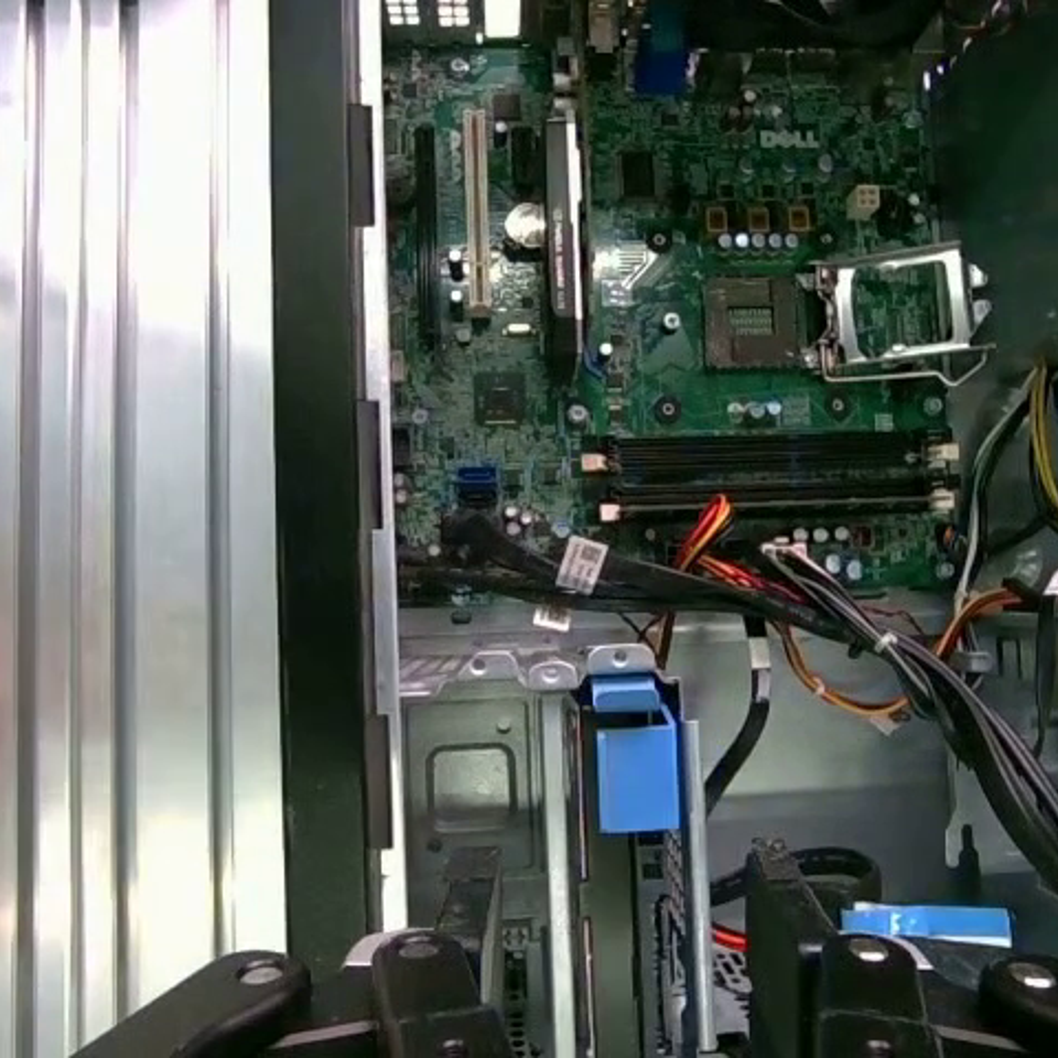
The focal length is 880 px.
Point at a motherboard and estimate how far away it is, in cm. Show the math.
Pixel: (607, 247)
Opposite edges: (670, 93), (670, 552)
Span in the image = 552 - 93 = 459 px
Real span ~ 20.2 cm
Distance from the camera = focal length * real span / span in the image = 880 * 20.2 / 459 = 38.7 cm
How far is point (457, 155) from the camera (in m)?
0.37
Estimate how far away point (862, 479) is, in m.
0.37
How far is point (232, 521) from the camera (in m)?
0.37
